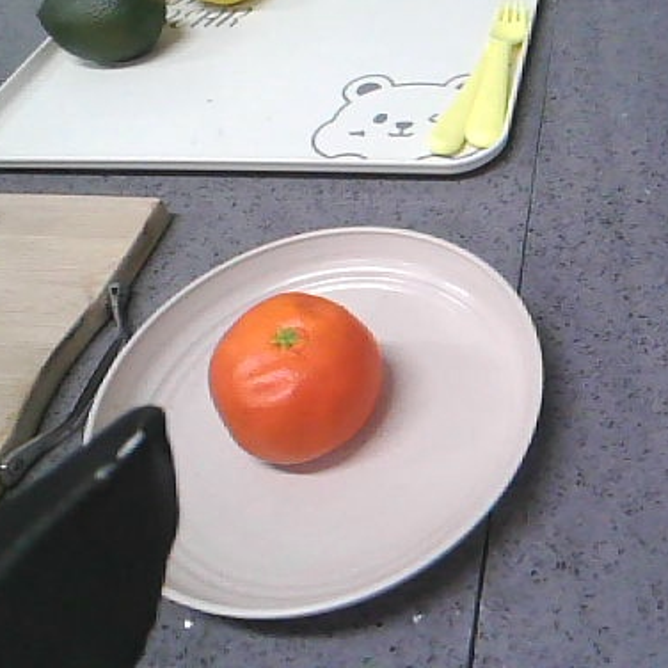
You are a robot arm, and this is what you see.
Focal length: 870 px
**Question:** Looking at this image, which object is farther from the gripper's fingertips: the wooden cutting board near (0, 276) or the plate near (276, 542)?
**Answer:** wooden cutting board

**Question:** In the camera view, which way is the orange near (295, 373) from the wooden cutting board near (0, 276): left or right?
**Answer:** right

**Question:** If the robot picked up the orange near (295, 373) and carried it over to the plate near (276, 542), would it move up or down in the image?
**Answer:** down

